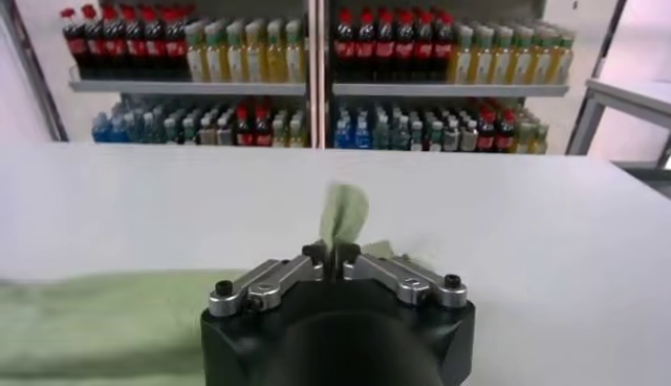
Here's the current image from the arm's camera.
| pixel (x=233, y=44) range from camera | 122.5 centimeters |
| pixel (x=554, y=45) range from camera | 119.8 centimeters |
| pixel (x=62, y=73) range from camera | 184.3 centimeters |
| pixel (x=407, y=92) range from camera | 125.1 centimeters |
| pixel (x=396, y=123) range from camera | 135.2 centimeters |
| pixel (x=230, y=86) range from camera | 125.0 centimeters |
